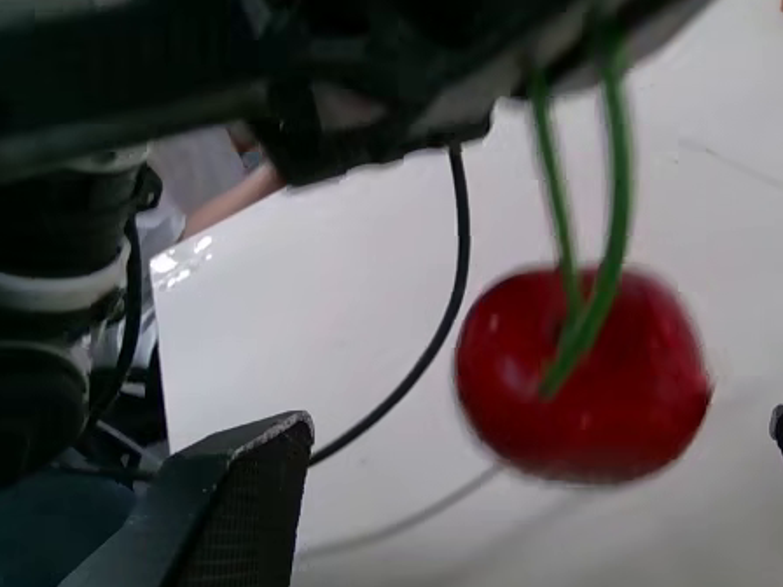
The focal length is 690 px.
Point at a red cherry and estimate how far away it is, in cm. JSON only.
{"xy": [628, 411], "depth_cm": 7.9}
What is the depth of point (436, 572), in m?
0.292
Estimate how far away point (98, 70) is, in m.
0.084
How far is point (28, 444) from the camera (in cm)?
24.2
